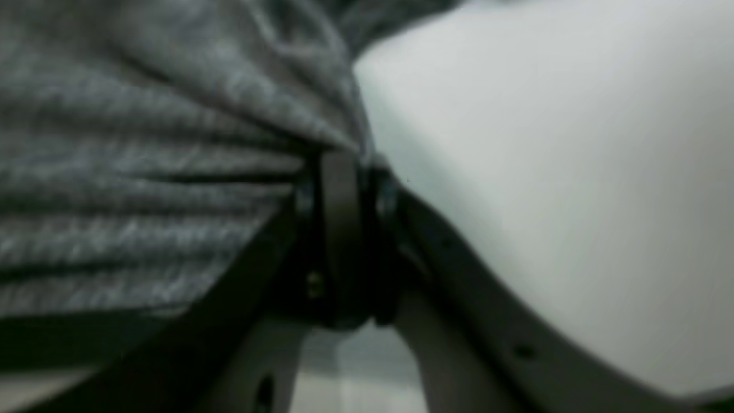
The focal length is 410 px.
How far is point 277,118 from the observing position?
4.92 inches

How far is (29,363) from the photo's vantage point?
123mm

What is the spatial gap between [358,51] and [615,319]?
146 millimetres

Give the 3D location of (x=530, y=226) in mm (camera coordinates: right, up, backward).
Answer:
(64, -8, -160)

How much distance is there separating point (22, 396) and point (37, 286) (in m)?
0.04

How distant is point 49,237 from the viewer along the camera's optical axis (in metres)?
0.12

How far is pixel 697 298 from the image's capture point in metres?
0.17

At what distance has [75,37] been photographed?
12.4 centimetres

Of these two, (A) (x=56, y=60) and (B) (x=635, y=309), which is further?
(B) (x=635, y=309)

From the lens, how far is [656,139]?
0.17 metres

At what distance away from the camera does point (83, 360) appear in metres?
0.12

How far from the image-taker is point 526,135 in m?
0.16

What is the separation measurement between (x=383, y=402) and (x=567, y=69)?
0.15 m

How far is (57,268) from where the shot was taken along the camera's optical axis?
0.12 metres

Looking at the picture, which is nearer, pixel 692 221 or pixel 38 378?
pixel 38 378

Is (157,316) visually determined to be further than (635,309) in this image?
No

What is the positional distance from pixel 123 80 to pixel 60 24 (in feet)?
0.08

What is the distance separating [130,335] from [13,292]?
0.04 meters

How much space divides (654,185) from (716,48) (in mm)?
66

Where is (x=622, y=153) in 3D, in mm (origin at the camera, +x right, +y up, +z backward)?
(104, 22, -167)

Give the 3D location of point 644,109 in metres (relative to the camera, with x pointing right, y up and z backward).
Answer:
(0.113, 0.040, -0.169)
